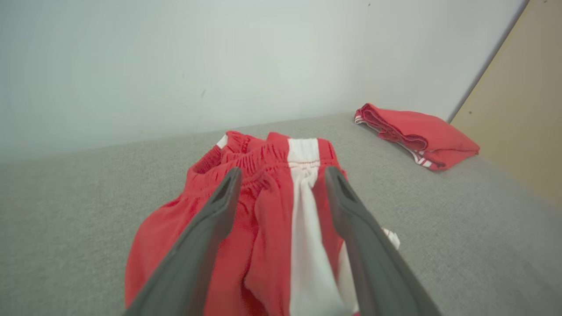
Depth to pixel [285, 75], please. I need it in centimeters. The depth is 48.1 centimeters.
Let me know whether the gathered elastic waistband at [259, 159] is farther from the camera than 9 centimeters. Yes
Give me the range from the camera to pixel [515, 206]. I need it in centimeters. Its depth is about 30.3 centimeters.
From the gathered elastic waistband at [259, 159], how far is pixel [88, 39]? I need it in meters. approx 0.359 meters
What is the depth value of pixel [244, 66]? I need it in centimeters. Around 42.4 centimeters.
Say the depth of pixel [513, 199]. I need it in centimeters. It's 31.6 centimeters away.
